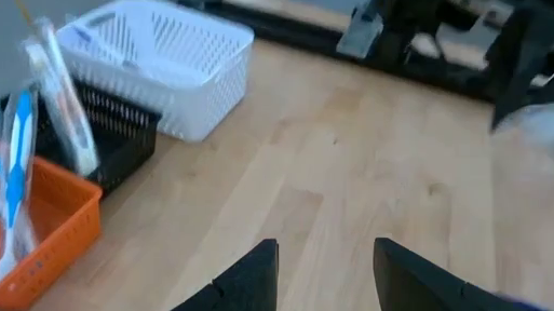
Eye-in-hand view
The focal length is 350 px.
In camera coordinates, the toothbrush near (23, 127) has a depth of thirty-one centimetres.
The side offset from the fingertips to the toothbrush near (23, 127) works out to twenty-five centimetres to the left.
